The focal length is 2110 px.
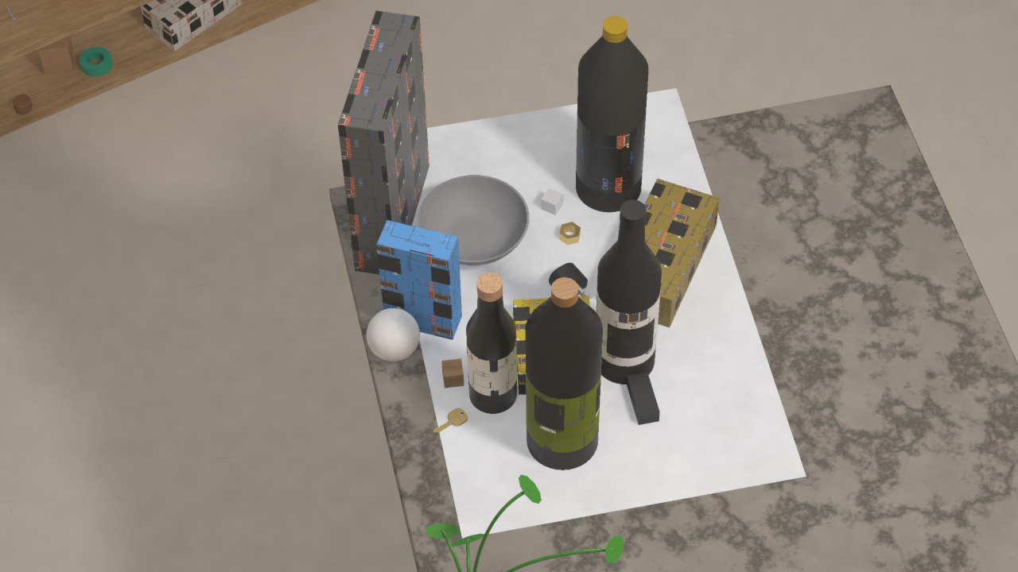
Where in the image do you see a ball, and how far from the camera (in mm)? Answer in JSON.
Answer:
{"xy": [393, 334], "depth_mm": 2604}

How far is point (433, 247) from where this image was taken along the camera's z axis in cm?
255.0

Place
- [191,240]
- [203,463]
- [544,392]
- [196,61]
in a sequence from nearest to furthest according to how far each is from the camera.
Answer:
1. [544,392]
2. [203,463]
3. [191,240]
4. [196,61]

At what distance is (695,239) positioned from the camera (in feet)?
8.81

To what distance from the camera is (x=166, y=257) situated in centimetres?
368.1

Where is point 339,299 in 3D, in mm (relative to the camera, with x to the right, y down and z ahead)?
(-290, 23, 3622)

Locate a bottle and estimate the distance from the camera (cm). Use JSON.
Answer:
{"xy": [563, 379], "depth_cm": 239.7}

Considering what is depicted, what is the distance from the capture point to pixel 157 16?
154.45 inches

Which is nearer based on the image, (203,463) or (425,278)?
(425,278)

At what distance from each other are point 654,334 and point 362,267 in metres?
0.41

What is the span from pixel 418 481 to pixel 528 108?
1.45 metres

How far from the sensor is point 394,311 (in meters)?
2.62

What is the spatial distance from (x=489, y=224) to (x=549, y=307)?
443 millimetres

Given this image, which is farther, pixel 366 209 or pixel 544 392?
pixel 366 209

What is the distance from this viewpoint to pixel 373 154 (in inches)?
99.93

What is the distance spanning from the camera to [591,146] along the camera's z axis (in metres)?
2.70

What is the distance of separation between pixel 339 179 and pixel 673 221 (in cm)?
119.9

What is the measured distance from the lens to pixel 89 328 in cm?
359.1

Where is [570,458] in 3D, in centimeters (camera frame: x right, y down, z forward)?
(7.4, 20.8, 253.6)
